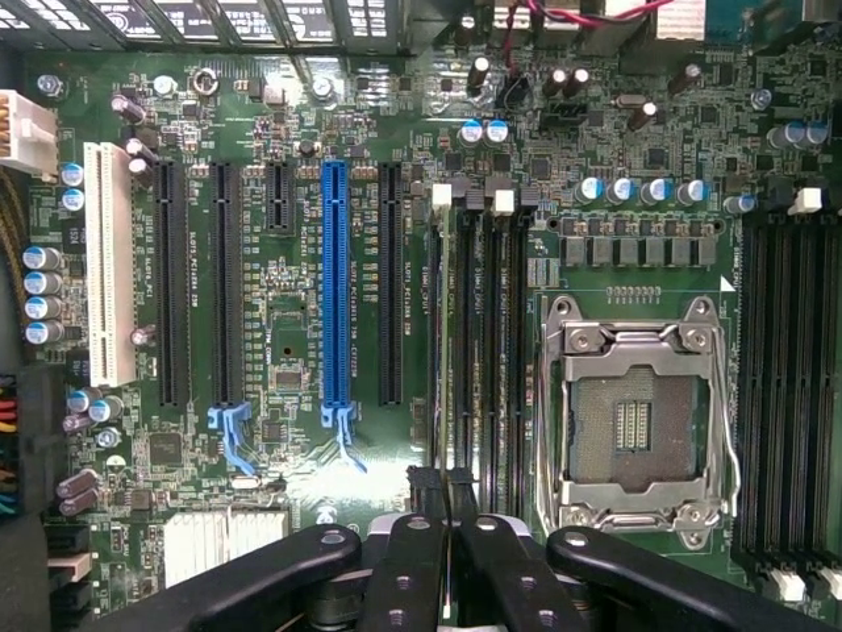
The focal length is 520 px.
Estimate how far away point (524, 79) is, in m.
0.181
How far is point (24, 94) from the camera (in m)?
0.191
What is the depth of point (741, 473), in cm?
20.8
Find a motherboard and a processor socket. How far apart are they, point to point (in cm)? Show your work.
Motherboard: pixel (320, 279), depth ≈ 20.0 cm
Processor socket: pixel (636, 454), depth ≈ 20.6 cm
Difference across the image ≈ 14.3 cm
Depth difference = 20.6 - 20.0 = 0.6 cm
Distance = sqrt(difference across the image^2 + depth difference^2) = sqrt(14.3^2 + 0.6^2) = 14.3 cm
